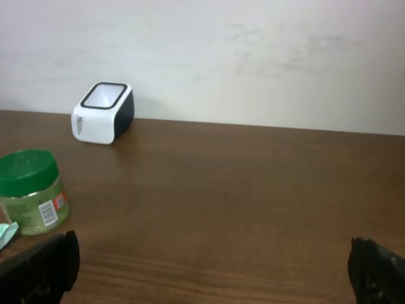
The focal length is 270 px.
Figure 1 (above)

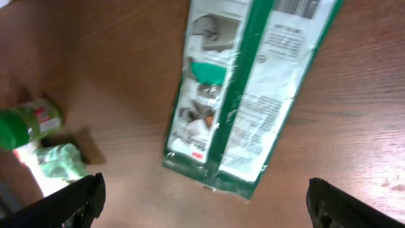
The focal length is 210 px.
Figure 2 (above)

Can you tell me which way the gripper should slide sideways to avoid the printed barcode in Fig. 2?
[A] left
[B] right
[A] left

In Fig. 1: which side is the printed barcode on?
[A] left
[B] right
[A] left

